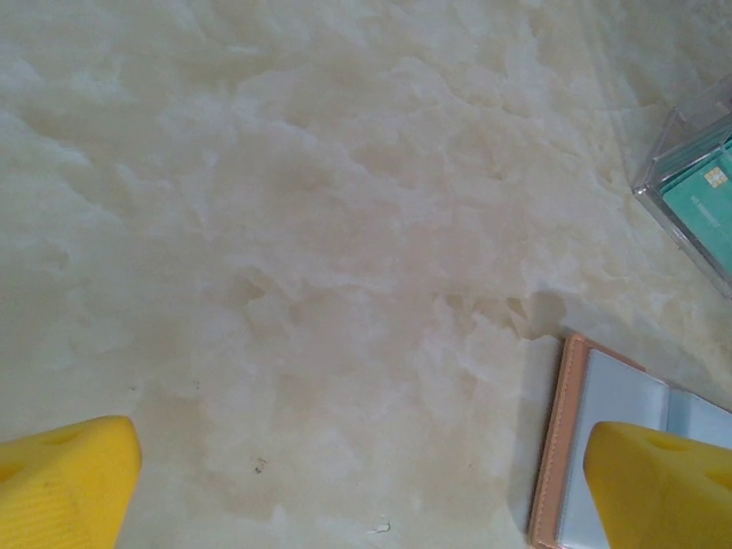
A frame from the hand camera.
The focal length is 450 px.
Operator: Is it a move to the right to line the TCP up with the teal credit card? True or false?
Robot: True.
Operator: Measured only along the gripper's pointing direction, how far away from the fingertips is the teal credit card? Roughly is fine.
Robot: 197 millimeters.
